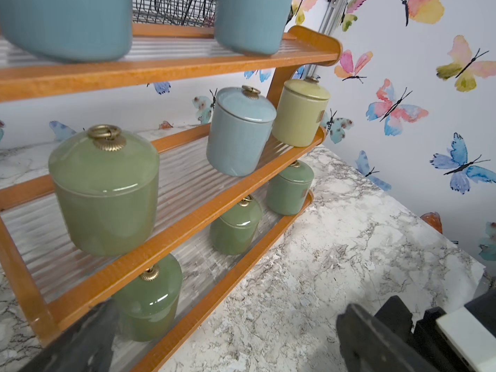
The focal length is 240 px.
which direction should the robot hand go, and how much, to face the green canister located at [104, 165] straight on
Give it in millimetres.
left 84 mm and up 22 mm
which direction should the robot hand go, and how much, to face the yellow canister located at [303, 103] straight on
Give it in millimetres.
right 123 mm and up 18 mm
which direction should the robot hand go, and how much, to face the blue canister located at [244, 114] straight on
Give it in millimetres.
right 22 mm and up 27 mm
